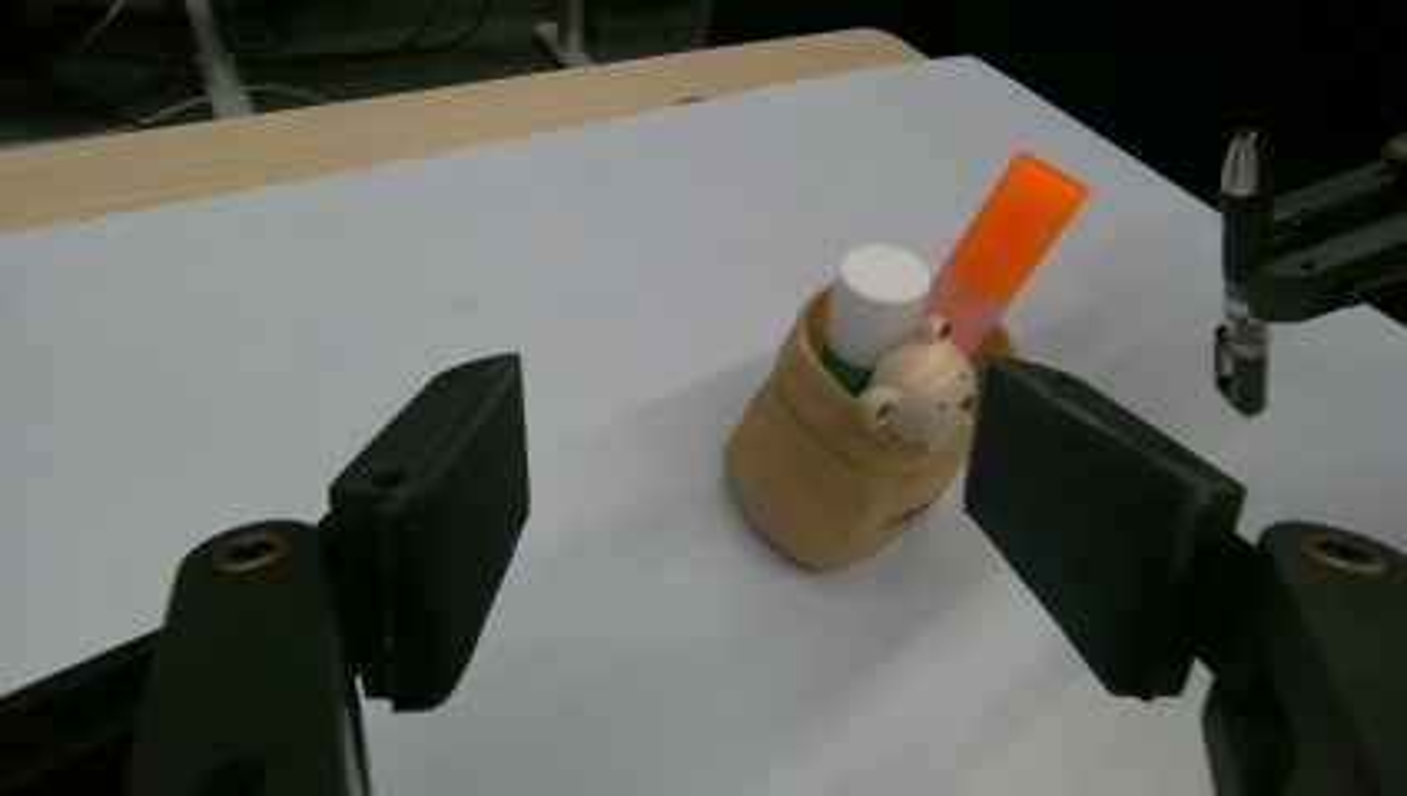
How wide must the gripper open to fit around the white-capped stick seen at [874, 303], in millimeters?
Roughly 24 millimeters
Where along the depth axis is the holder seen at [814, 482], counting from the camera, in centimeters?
Roughly 22.8 centimeters
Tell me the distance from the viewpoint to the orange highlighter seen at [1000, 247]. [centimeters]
Roughly 21.9 centimeters
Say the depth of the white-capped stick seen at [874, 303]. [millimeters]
Roughly 193 millimeters
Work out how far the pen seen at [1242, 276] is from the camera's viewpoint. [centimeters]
Roughly 20.8 centimeters
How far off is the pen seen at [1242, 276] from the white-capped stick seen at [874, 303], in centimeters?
Roughly 11.3 centimeters
